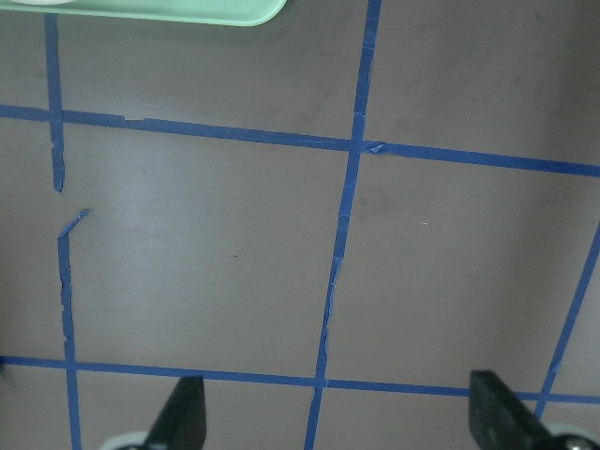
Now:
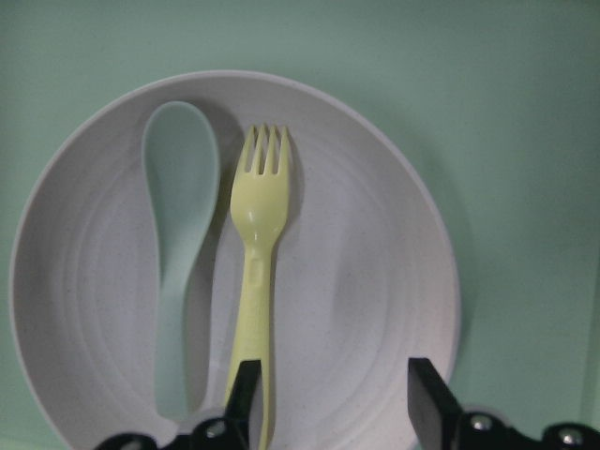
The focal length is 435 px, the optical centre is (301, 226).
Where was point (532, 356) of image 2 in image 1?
out of view
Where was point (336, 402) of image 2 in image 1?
out of view
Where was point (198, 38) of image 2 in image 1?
out of view
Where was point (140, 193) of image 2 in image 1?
out of view
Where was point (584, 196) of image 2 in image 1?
out of view
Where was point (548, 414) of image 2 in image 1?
out of view
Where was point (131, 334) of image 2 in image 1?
out of view
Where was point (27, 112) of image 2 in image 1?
out of view
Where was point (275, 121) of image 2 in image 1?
out of view
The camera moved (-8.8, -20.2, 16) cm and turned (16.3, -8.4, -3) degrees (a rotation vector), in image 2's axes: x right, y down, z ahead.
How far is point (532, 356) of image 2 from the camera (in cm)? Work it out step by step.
Match in image 1: out of view, so can't triangulate
Depth ~ 19.8 cm
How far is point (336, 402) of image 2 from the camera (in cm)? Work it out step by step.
Match in image 1: out of view, so can't triangulate
Depth ~ 20.5 cm
